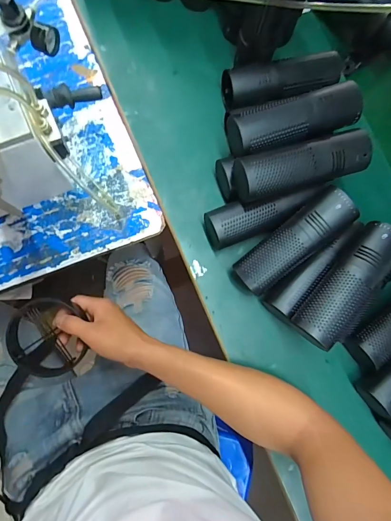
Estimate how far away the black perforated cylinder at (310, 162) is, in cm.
41.3
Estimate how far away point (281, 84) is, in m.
0.452
